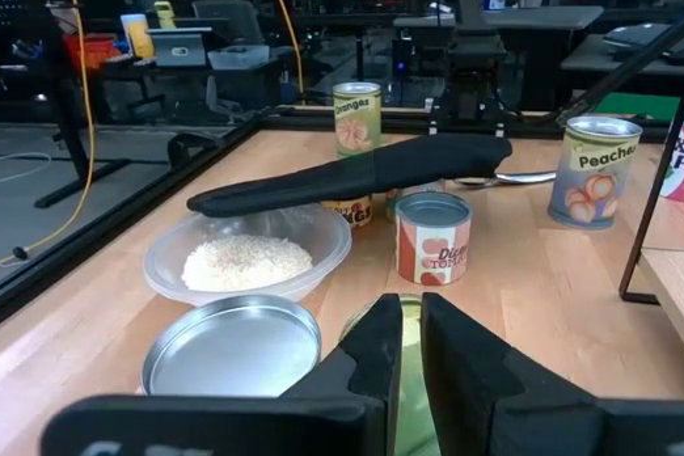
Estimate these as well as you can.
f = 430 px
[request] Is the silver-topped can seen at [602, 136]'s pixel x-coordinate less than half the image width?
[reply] no
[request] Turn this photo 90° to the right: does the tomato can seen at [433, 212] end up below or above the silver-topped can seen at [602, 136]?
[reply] above
